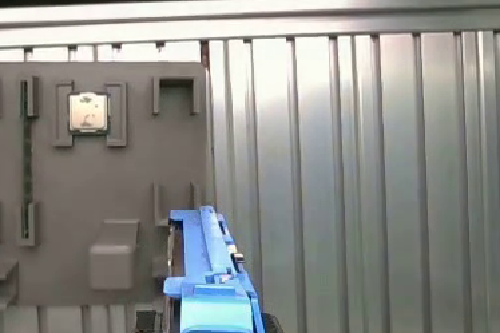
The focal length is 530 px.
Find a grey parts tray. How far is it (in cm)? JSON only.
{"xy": [91, 147], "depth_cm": 47.2}
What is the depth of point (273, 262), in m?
0.492
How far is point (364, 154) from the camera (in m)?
0.495
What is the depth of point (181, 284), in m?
0.143
